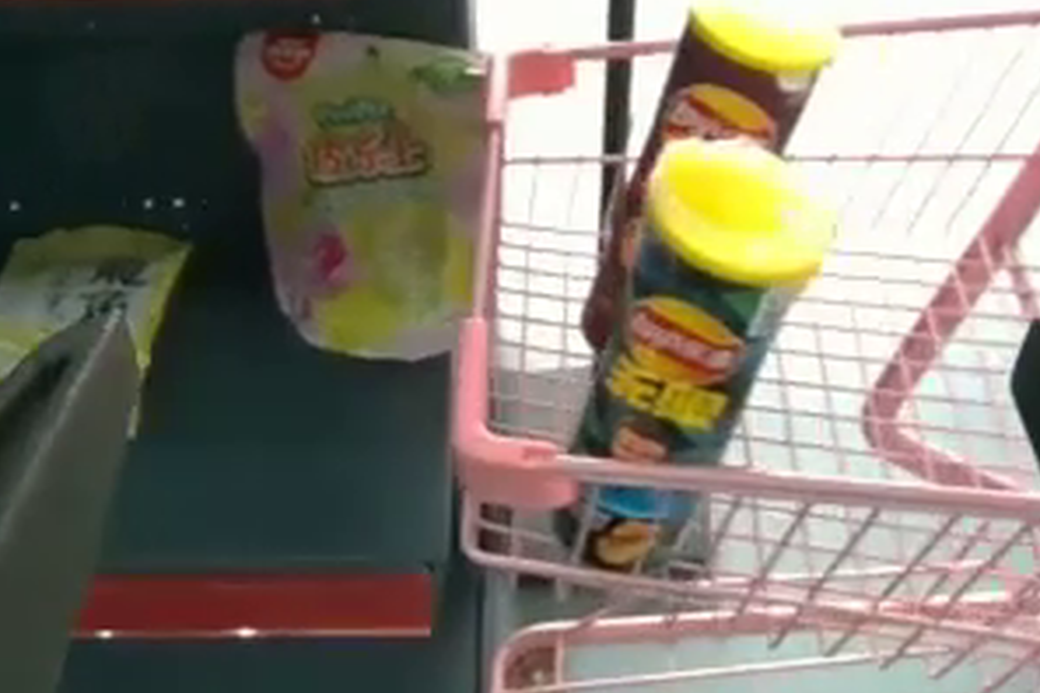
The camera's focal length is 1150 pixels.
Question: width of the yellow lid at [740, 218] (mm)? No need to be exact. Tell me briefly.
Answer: 65 millimeters, roughly.

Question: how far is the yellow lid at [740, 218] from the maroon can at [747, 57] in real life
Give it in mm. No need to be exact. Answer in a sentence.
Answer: My estimate is 129 millimeters.

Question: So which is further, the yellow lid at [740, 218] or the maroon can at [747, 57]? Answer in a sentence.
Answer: That's the maroon can.

